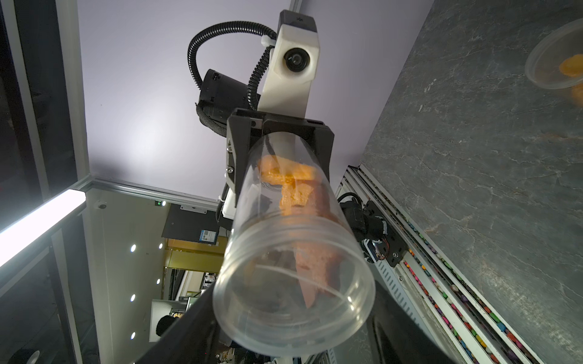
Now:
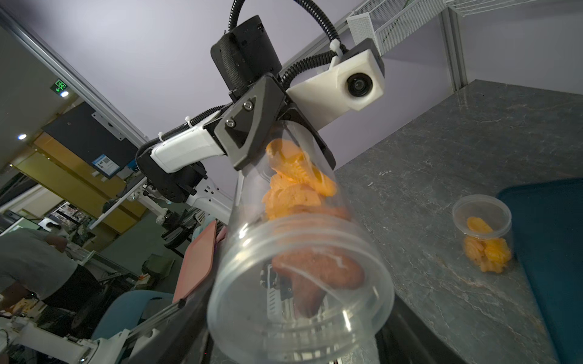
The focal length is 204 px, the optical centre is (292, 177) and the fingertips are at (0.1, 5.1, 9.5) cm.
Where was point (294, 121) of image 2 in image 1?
[273, 131]
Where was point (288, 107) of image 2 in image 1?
[264, 121]
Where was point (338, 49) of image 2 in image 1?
[272, 41]
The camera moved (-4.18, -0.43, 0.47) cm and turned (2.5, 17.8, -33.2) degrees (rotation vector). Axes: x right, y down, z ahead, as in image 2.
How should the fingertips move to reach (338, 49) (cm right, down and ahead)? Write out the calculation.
Same point in image 1: (272, 41)
Lens distortion: small, but non-square pixels can throw off triangulation
Depth ≈ 18.9 cm
Right of the camera ≈ 4.2 cm
Down from the camera ≈ -11.0 cm
Offset = (right, down, depth) - fingertips = (4.2, -11.0, 18.9) - (0.1, 5.1, 9.5) = (4.1, -16.1, 9.4) cm
Between the fingers? no
